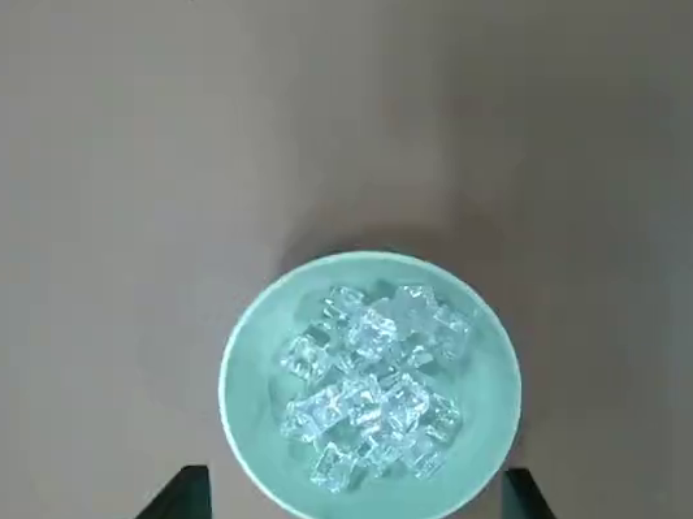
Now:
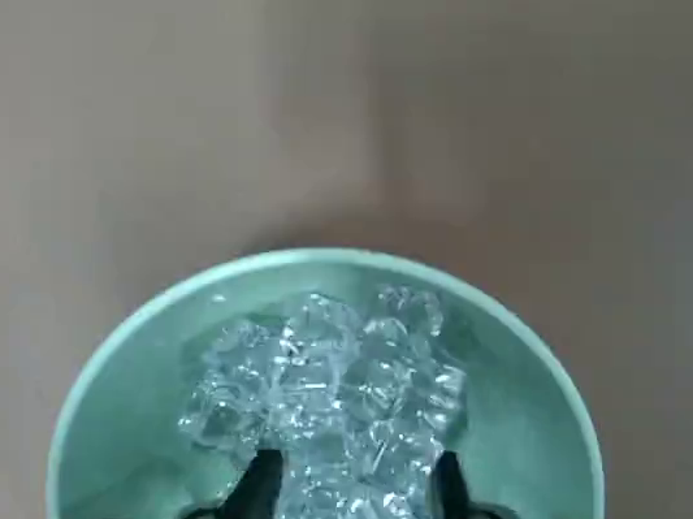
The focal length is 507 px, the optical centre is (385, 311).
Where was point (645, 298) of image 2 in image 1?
[568, 282]
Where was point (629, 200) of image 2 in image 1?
[556, 220]
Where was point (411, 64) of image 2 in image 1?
[418, 138]
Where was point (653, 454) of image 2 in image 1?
[577, 385]
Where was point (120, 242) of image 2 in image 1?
[238, 246]
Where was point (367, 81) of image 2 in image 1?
[391, 148]
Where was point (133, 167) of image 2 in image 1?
[248, 200]
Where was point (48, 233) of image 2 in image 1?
[195, 240]
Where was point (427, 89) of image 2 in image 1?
[427, 153]
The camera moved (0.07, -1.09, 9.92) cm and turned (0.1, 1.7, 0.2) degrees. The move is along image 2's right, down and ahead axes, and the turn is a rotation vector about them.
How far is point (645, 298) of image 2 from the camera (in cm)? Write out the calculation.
In image 1: (568, 282)
Lens distortion: small
With the camera's turn undone = (568, 282) rotated by (-0.1, -1.7, -0.2) degrees = (551, 283)
Disparity in x = 551 − 645 = -94 px
Pixels from centre = 551 − 385 = 166 px
Depth = (focal length × move right − pixels from centre × move ahead) / disparity = (507 × 0.07 − 166 × 9.92) / (-94) = (35.49 − 1646.72) / (-94) = -1611.23 / (-94) = 17.1 cm
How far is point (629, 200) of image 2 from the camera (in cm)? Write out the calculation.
In image 1: (556, 220)
Lens distortion: small
With the camera's turn undone = (556, 220) rotated by (-0.1, -1.7, -0.2) degrees = (539, 221)
Disparity in x = 539 − 629 = -90 px
Pixels from centre = 539 − 385 = 154 px
Depth = (focal length × move right − pixels from centre × move ahead) / disparity = (507 × 0.07 − 154 × 9.92) / (-90) = (35.49 − 1527.68) / (-90) = -1492.19 / (-90) = 16.6 cm
